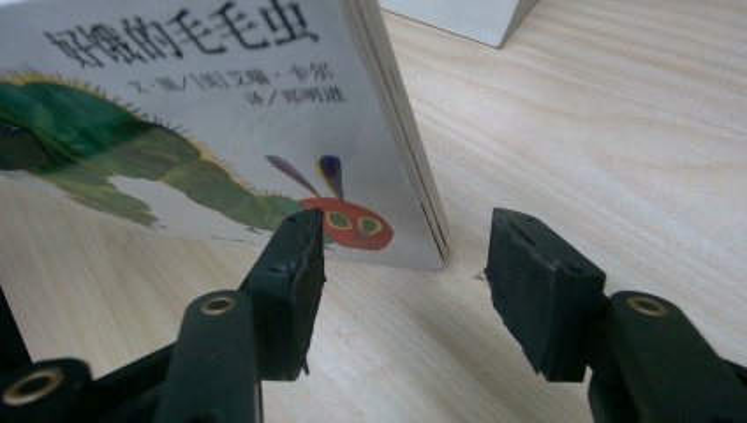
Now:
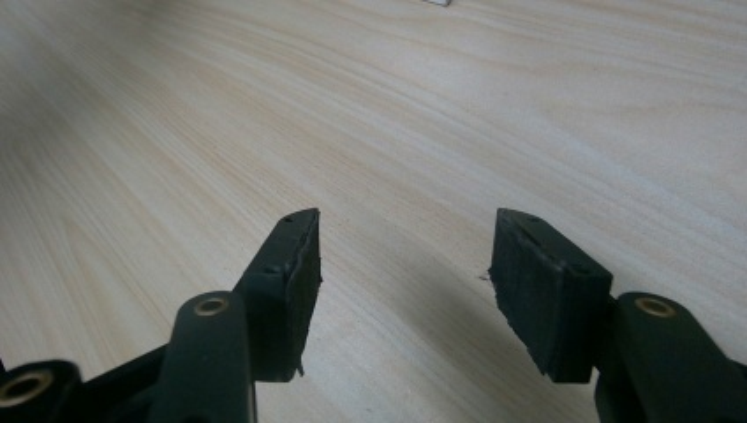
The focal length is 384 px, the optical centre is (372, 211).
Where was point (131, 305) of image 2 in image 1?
[175, 323]
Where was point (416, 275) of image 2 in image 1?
[471, 314]
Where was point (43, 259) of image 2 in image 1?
[83, 269]
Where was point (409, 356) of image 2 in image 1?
[464, 395]
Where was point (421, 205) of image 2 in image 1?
[476, 245]
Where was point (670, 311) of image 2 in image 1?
on the gripper
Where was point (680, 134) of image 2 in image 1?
[737, 195]
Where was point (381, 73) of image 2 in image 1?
[434, 109]
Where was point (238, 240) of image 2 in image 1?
hidden
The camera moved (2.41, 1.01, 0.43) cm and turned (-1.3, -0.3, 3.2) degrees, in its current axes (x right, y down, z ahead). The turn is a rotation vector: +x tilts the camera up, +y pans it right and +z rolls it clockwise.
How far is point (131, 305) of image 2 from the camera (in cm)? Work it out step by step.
Same point in image 1: (175, 323)
Lens distortion: small
With the camera's turn undone = (175, 323) rotated by (1.3, 0.3, -3.2) degrees = (185, 324)
Shift in x = 185 - 131 = 54 px
Pixels from centre = 185 - 372 = -187 px
Depth = (focal length * move right - pixels from centre * move ahead) / shift = (384 * 2.41 - (-187) * 0.43) / 54 = (925.44 - (-80.41)) / 54 = 1005.85 / 54 = 18.6 cm
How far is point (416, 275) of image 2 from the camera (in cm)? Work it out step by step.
Same point in image 1: (471, 314)
Lens distortion: small
With the camera's turn undone = (471, 314) rotated by (1.3, 0.3, -3.2) degrees = (478, 299)
Shift in x = 478 - 416 = 62 px
Pixels from centre = 478 - 372 = 106 px
Depth = (focal length * move right - pixels from centre * move ahead) / shift = (384 * 2.41 - 106 * 0.43) / 62 = (925.44 - 45.58) / 62 = 879.86 / 62 = 14.2 cm
